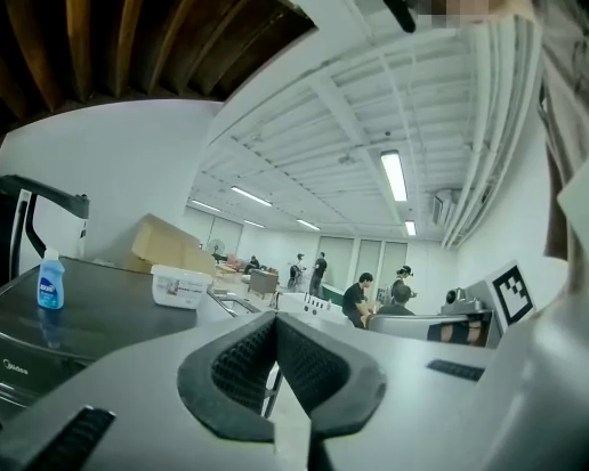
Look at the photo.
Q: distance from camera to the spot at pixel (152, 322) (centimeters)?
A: about 27.2 centimeters
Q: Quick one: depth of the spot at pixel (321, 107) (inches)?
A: about 62.0 inches
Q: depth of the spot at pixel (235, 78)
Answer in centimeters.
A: about 120.4 centimeters
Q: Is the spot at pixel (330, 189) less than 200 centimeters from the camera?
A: no
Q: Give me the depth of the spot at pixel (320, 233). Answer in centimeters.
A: about 573.9 centimeters
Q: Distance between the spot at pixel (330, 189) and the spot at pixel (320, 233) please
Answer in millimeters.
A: about 2381 millimeters
